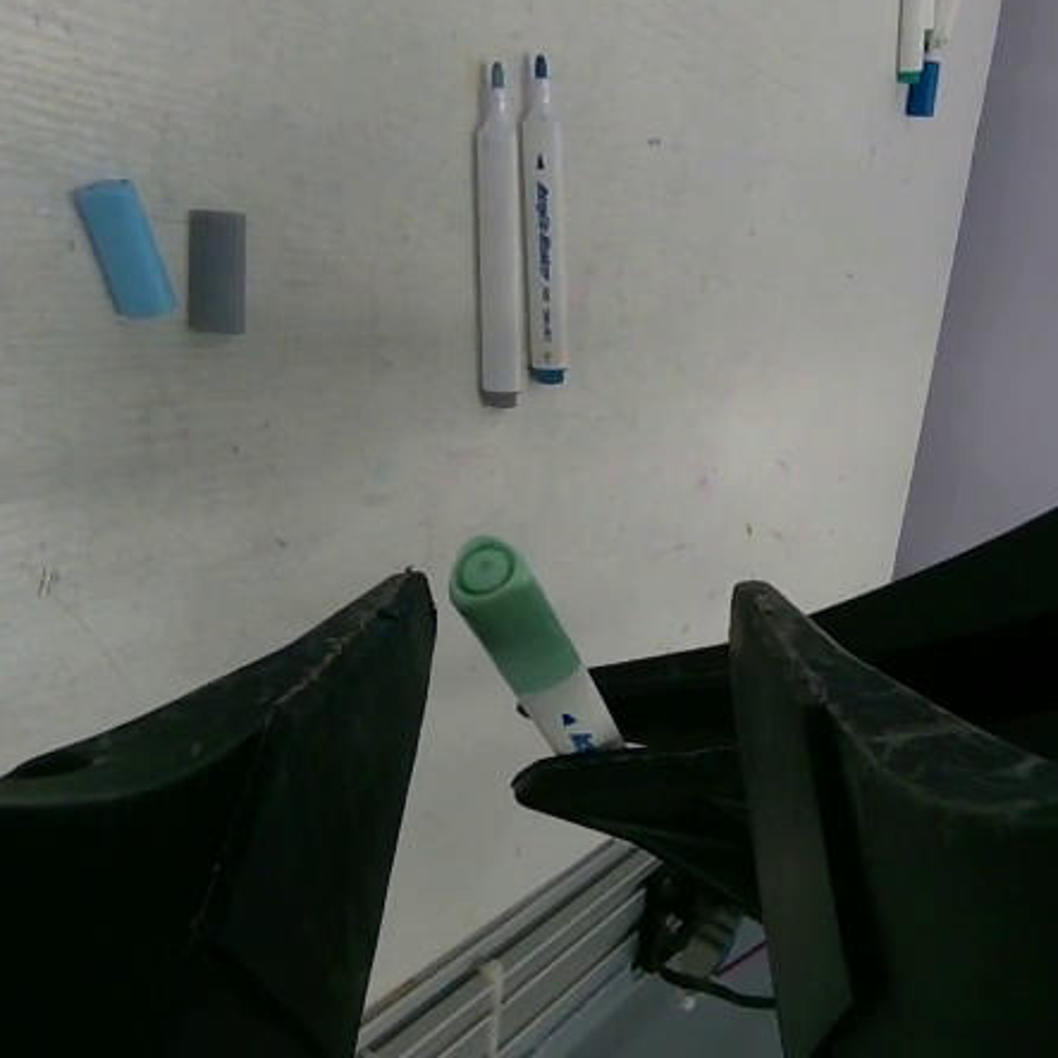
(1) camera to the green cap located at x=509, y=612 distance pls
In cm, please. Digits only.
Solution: 14.0
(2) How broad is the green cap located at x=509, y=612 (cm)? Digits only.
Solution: 1.2
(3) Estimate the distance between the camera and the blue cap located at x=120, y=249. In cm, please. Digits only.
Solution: 21.4
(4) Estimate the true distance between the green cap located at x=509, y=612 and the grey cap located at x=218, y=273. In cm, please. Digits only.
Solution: 14.6
